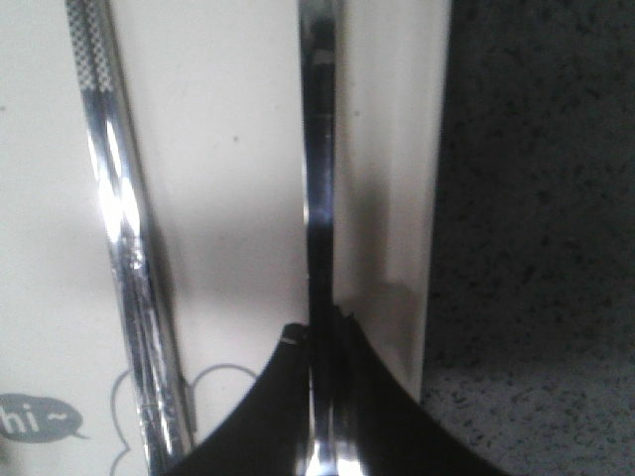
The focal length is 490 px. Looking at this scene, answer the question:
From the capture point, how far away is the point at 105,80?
112 millimetres

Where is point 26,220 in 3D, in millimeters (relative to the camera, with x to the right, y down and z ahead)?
(-74, -2, 126)

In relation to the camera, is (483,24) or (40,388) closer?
(483,24)

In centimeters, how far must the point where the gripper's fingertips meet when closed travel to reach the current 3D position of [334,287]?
1.9

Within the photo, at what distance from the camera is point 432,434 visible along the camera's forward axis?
2.75 inches

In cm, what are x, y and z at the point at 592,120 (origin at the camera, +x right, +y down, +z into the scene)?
(6.3, -2.4, 11.1)

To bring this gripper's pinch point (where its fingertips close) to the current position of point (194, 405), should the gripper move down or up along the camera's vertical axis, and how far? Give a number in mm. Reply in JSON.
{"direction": "down", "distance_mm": 20}

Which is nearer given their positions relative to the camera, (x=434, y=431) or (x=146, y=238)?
(x=434, y=431)

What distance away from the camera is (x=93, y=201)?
12.3 cm

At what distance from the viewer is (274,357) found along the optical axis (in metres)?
0.10

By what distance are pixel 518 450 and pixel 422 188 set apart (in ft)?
0.28

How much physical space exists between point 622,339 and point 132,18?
14.3cm

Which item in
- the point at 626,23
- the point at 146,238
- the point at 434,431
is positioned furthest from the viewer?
the point at 146,238

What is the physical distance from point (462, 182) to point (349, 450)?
65mm

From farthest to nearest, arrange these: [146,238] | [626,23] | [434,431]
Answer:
[146,238]
[626,23]
[434,431]

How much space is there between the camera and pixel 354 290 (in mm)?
126

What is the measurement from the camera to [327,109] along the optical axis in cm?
11.0

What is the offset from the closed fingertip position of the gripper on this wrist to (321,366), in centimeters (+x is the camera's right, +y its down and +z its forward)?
(-0.1, 0.4, 0.8)

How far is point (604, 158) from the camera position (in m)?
0.11

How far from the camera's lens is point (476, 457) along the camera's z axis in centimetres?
6.4

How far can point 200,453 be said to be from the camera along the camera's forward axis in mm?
67

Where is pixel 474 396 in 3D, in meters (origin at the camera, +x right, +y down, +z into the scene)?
(0.044, 0.047, 0.136)

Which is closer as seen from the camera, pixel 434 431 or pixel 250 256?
pixel 434 431

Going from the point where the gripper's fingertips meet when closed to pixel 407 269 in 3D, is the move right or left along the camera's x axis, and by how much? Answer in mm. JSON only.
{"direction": "right", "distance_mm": 20}

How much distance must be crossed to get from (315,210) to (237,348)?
0.05m

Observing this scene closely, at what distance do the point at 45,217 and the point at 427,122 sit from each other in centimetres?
9.8

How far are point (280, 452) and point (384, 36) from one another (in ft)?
0.28
